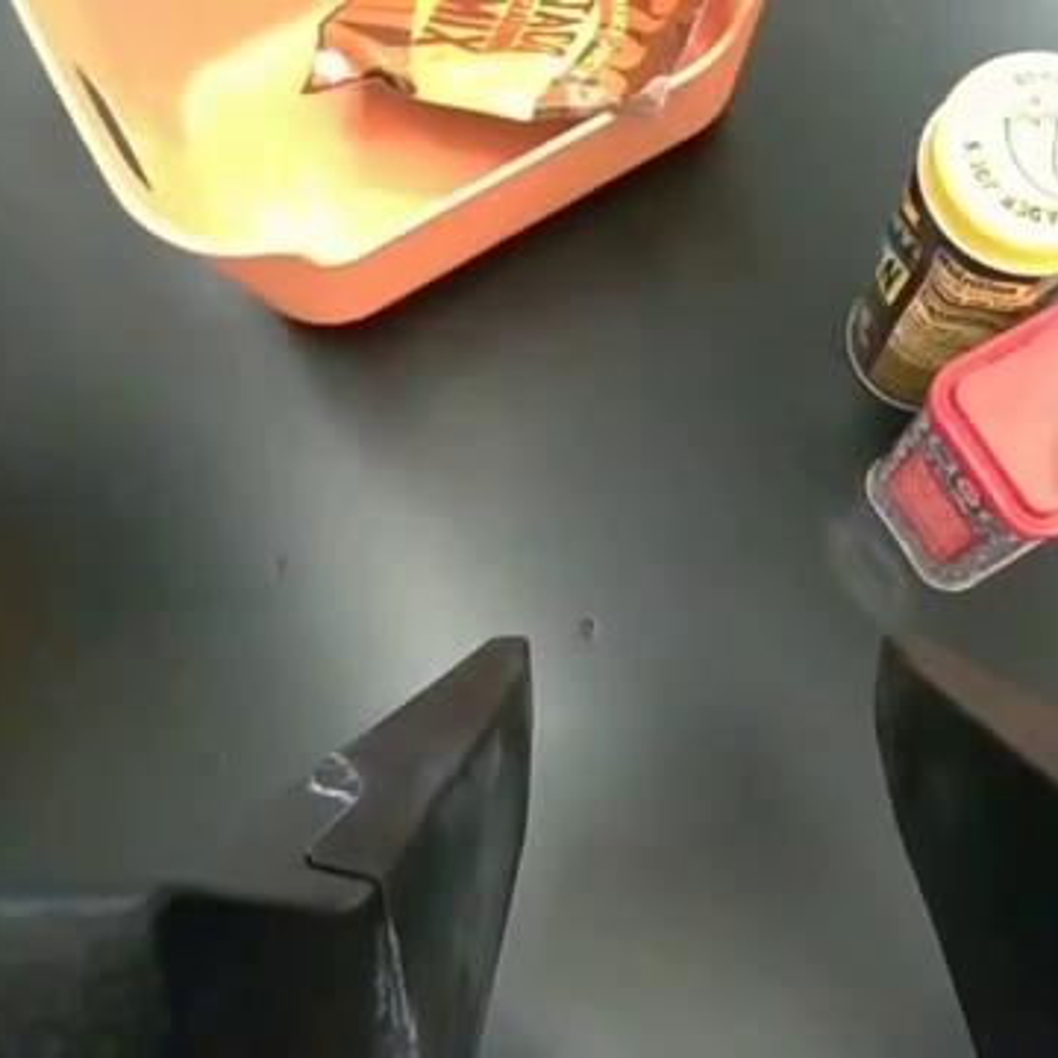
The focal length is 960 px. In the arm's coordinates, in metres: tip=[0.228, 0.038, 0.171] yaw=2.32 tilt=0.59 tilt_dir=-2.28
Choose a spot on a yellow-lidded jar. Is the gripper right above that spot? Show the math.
Yellow-lidded jar: pixel (994, 218)
Where the gripper would land: (722, 718)
Gap right in the picture: about 0.059 m
Gap up in the picture: about 0.103 m
Picture right, in the arm's axes = (cos(yaw), sin(yaw)) = (cos(2.32), sin(2.32)) = (-0.681, 0.732)
Picture up, in the arm's axes = (-sin(yaw), cos(yaw)) = (-0.732, -0.681)
Move = gap right * picture right + gap up * picture up = 0.059 * (-0.681, 0.732) + 0.103 * (-0.732, -0.681) = (-0.116, -0.027) m
Target = tip + move = (0.228, 0.038) + (-0.116, -0.027) = (0.112, 0.011) m
Distance to move = sqrt((-0.116)^2 + (-0.027)^2) = 0.119 m
Lined up (within 0.02 m)? 0.119 >= 0.02, so no
